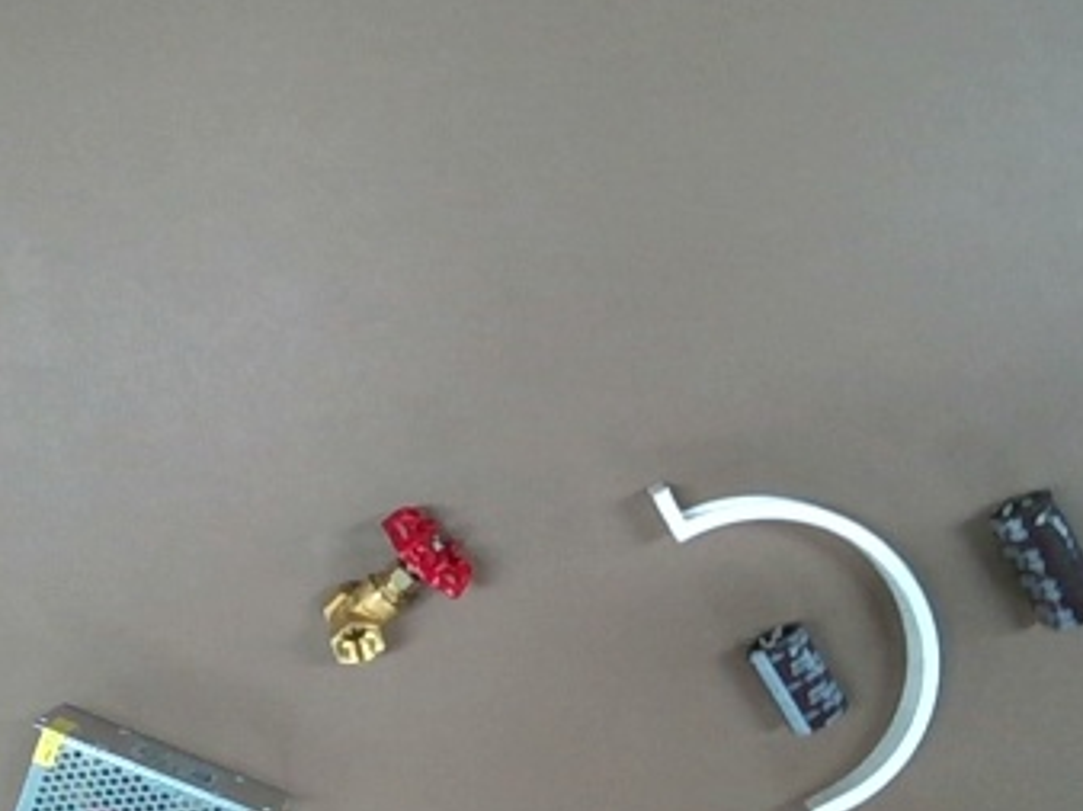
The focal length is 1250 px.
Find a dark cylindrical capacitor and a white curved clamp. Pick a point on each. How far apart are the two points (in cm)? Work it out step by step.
Dark cylindrical capacitor: pixel (1036, 540), depth ≈ 56.7 cm
White curved clamp: pixel (889, 758), depth ≈ 59.2 cm
Gap in the image plane ≈ 11.9 cm
Depth gap = 59.2 - 56.7 = 2.5 cm
Total distance = √(gap in the image plane² + depth gap²) = √(11.9² + 2.5²) = 12.2 cm
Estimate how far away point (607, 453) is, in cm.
60.3
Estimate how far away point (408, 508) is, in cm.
61.2
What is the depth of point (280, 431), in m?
0.615
